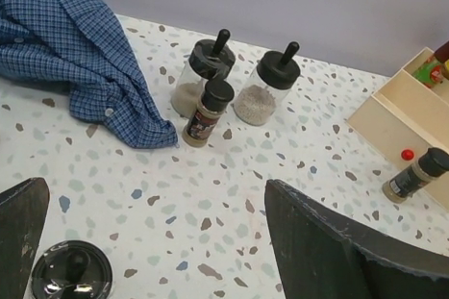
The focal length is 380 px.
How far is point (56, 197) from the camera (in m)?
0.44
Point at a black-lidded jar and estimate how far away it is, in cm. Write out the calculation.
Location: (436, 161)
Edge pixels: (385, 195), (448, 154)
Apparent size = sqrt((448 - 385)^2 + (195 - 154)^2) = 75 px
Physical size ≈ 11.1 cm
Depth = focal length * physical size / apparent size = 380 * 11.1 / 75 = 56.2 cm
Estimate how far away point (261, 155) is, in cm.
58.2
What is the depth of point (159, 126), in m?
0.51
